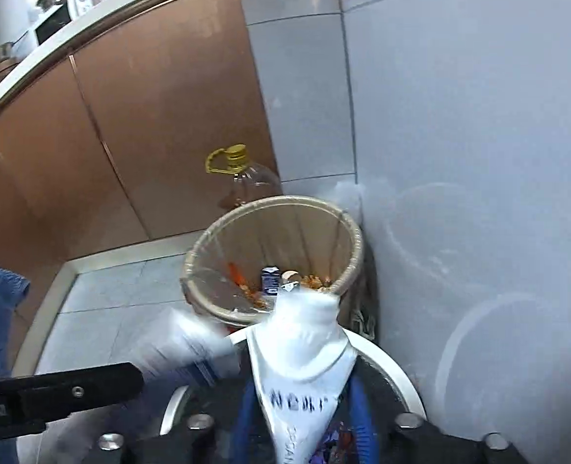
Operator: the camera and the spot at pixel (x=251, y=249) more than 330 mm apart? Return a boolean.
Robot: true
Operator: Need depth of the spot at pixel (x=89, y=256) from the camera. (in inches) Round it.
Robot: I'd estimate 37 in.
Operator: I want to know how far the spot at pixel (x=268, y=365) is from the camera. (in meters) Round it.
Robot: The spot at pixel (x=268, y=365) sits about 0.09 m away.
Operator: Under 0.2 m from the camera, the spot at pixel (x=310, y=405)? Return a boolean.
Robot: true
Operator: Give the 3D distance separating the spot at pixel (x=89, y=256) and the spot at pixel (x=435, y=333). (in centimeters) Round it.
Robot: It's about 113 cm.
